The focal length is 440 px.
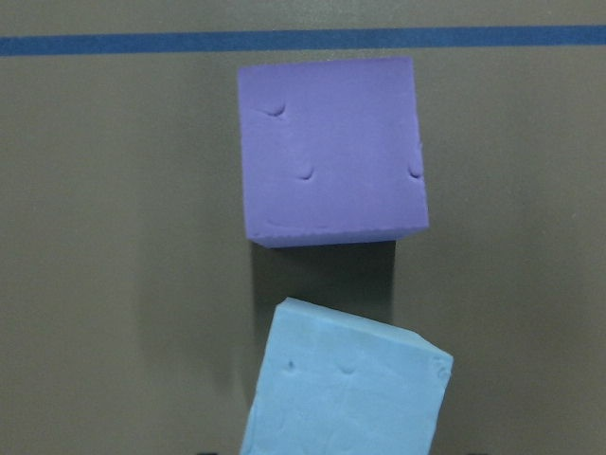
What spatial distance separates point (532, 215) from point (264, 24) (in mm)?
159

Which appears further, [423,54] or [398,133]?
[423,54]

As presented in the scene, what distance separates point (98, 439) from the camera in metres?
0.200

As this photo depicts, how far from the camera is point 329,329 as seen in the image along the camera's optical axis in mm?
145

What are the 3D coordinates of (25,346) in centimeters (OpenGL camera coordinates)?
(-13.1, -5.7, -20.6)

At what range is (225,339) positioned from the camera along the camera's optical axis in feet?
0.666

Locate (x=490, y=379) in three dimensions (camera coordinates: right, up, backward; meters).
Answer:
(0.085, -0.070, -0.198)

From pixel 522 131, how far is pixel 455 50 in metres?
0.050

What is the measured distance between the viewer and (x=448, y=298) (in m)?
0.202

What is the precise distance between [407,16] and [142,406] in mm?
225

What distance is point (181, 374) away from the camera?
202 millimetres

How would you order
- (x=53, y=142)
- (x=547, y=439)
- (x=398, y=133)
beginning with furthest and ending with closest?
(x=53, y=142) > (x=547, y=439) > (x=398, y=133)

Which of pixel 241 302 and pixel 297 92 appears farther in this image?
pixel 241 302

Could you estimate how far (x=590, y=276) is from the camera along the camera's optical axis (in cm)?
20.1

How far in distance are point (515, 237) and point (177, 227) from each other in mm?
159

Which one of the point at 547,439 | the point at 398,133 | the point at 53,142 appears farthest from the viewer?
the point at 53,142

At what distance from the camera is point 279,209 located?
14.7 cm

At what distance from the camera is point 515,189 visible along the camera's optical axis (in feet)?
0.675

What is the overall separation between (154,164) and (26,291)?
0.282ft

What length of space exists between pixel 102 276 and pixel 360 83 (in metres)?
0.148

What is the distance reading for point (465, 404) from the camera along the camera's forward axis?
19.7cm

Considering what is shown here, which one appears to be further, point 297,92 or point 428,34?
point 428,34

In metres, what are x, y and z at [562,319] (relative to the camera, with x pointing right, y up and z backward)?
(0.119, -0.043, -0.199)
